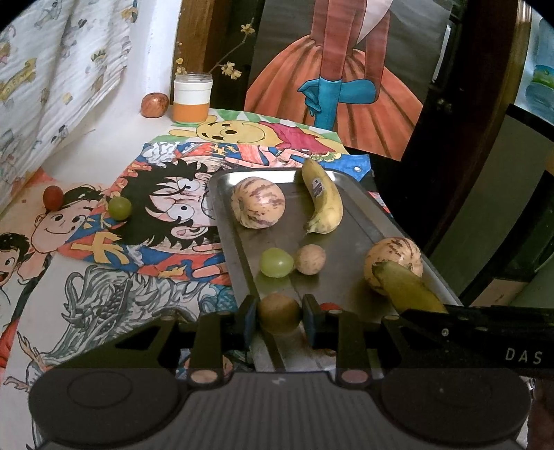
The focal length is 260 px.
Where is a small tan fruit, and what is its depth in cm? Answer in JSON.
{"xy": [310, 259], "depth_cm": 21.0}
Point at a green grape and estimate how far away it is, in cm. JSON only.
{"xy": [276, 262], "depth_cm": 20.7}
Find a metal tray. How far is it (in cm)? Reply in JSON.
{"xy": [350, 287], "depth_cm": 22.3}
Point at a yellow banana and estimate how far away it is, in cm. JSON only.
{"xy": [324, 201], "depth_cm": 27.0}
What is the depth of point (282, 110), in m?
0.770
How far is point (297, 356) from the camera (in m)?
0.165
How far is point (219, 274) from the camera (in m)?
0.207
